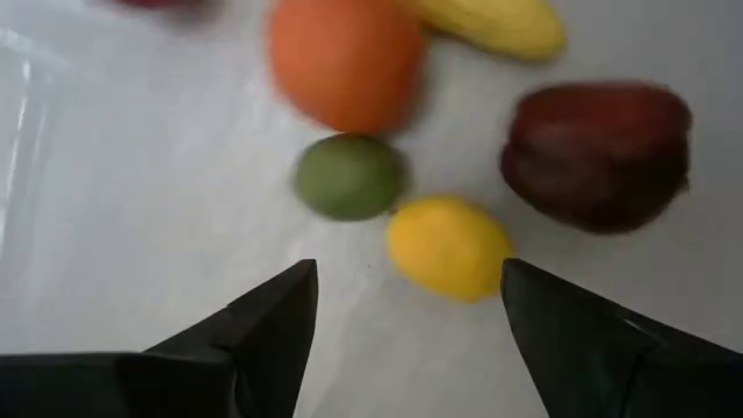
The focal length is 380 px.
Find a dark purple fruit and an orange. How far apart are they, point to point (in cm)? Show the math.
Dark purple fruit: at (594, 157), depth: about 14.0 cm
Orange: at (346, 44), depth: about 14.6 cm
Offset across the image: about 10.4 cm
Depth offset = 14.6 - 14.0 = 0.6 cm
Distance = sqrt(offset across the image^2 + depth offset^2) = sqrt(10.4^2 + 0.6^2) = 10.4 cm
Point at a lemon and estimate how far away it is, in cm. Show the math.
Location: (449, 250)
Edges: (430, 290), (465, 202)
Span in the image = sqrt((465 - 430)^2 + (290 - 202)^2) = 95 px
Real span: about 4.5 cm
Depth = focal length * real span / span in the image = 380 * 4.5 / 95 = 18.0 cm
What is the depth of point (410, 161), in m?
0.218
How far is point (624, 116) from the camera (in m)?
0.138
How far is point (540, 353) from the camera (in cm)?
8.5
